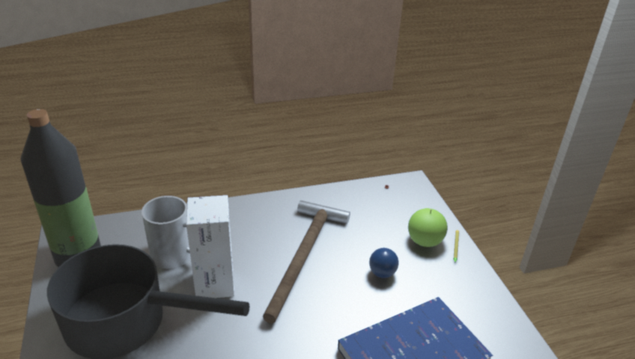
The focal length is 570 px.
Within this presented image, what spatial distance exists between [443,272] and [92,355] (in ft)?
2.089

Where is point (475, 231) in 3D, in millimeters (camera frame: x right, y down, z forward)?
(673, 222, 2451)

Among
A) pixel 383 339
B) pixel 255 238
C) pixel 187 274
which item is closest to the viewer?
pixel 383 339

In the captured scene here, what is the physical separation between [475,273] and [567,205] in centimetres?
115.0

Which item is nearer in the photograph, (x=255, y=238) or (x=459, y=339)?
(x=459, y=339)

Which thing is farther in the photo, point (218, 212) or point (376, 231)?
point (376, 231)

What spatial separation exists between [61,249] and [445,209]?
776 mm

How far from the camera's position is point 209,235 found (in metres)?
0.940

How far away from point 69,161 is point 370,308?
575 mm

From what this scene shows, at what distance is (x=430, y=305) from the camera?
1003 millimetres

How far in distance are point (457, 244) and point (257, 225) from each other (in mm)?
409

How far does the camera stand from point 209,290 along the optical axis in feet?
3.334

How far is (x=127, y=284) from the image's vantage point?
1.044m

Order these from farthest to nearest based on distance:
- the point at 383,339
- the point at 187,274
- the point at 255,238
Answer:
the point at 255,238 → the point at 187,274 → the point at 383,339

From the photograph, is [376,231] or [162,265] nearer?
[162,265]

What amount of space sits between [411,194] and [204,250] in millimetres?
533

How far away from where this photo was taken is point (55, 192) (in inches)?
38.06

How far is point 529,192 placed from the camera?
2.688 meters

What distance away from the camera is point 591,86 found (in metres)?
1.770

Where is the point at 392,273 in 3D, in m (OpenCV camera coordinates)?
(0.139, 0.173, 1.060)

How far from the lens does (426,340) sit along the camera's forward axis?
941 millimetres

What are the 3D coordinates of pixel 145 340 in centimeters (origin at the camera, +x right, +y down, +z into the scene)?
(-28.3, 26.5, 94.4)

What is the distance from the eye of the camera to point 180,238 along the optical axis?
105.7 cm
